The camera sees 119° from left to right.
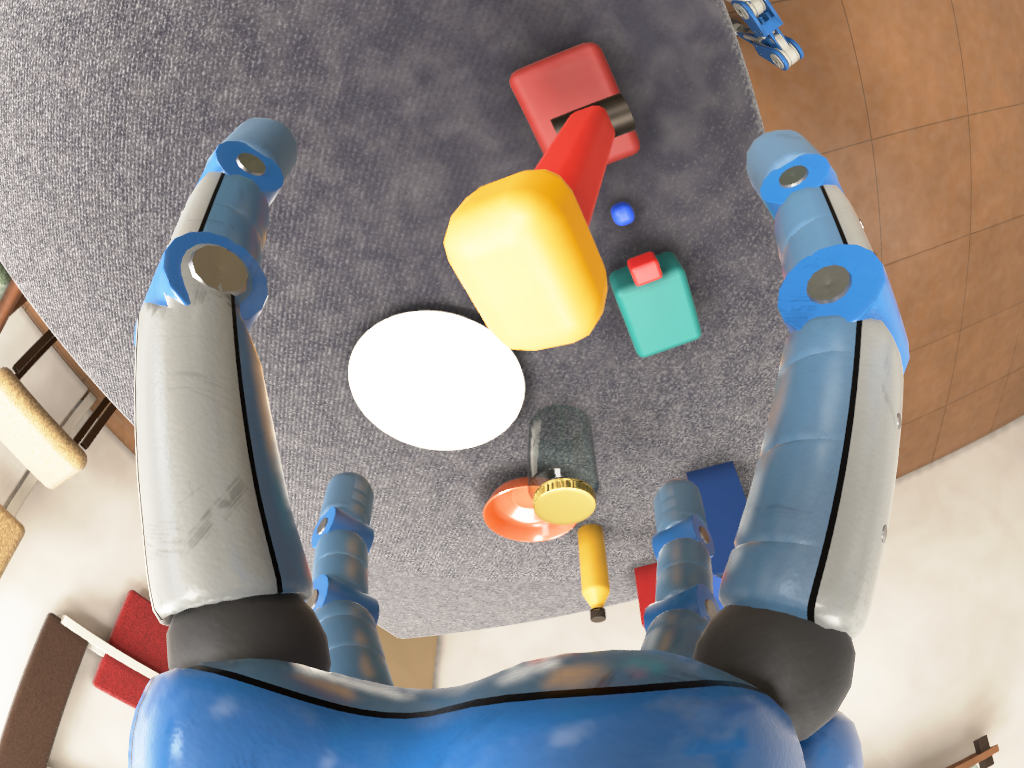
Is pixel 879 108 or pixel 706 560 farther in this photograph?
pixel 879 108

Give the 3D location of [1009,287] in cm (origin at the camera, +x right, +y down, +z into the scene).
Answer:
(206.2, -40.0, 127.5)

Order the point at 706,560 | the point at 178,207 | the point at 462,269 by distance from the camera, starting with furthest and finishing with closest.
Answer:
the point at 178,207 > the point at 462,269 > the point at 706,560

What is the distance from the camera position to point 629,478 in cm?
85.6

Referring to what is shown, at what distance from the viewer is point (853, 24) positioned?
847 millimetres

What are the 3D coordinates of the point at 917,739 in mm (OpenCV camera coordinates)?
(1625, 1425, 1124)

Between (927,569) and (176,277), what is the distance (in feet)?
8.712

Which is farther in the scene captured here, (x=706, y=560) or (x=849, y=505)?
(x=706, y=560)

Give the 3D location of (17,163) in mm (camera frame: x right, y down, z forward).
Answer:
(-805, -359, 453)

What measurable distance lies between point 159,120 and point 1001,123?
2.213m

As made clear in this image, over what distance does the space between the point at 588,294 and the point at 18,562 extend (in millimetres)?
2433

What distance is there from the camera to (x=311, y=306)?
64.4 centimetres

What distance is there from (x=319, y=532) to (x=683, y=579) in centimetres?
11.6

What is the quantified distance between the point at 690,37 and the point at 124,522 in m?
2.704

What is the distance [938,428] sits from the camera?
5.824 feet

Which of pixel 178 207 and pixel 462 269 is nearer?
pixel 462 269

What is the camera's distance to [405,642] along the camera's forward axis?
2315mm

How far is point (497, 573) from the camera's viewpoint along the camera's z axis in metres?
1.078

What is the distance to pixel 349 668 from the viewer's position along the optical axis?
0.094 m

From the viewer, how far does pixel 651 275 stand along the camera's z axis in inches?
21.12

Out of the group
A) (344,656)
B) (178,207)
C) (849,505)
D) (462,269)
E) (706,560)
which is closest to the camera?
(849,505)

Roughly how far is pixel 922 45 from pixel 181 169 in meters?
1.793

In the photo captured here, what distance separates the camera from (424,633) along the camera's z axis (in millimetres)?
1338
